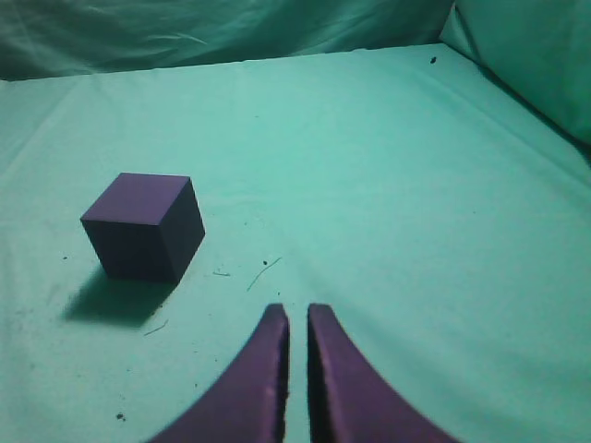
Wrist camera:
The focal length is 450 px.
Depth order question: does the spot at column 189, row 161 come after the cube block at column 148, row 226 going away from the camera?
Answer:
yes
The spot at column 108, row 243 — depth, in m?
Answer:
0.308 metres
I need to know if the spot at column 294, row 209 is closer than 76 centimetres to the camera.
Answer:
yes
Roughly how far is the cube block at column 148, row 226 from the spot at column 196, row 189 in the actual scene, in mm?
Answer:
133 millimetres
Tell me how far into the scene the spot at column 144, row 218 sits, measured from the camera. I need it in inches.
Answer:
11.6 inches
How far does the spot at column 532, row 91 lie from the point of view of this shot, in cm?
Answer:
51.3 centimetres
